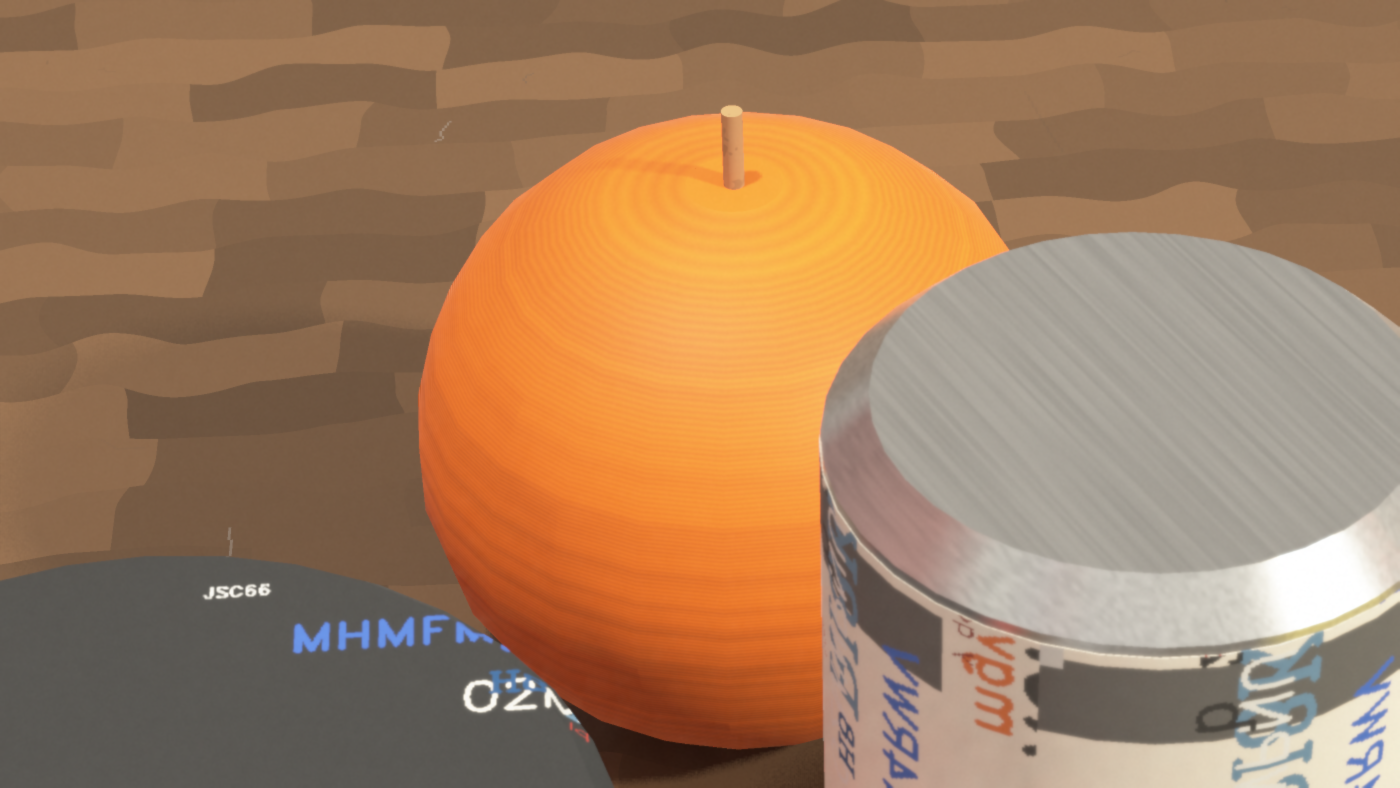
Looking through the camera, the spot at (1171, 725) is about 28.2 cm away.
In the real scene, the spot at (767, 86) and the spot at (1030, 587) are separated by 30.5 cm, point to point.
Relative to the camera, the spot at (170, 345) sits at a depth of 52.8 cm.
